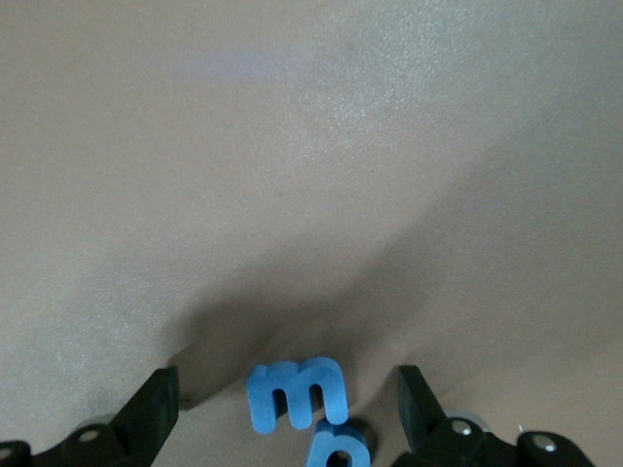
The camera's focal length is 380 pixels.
- fingertip-to-blue letter located at <288, 377> distance: 0.9 inches.
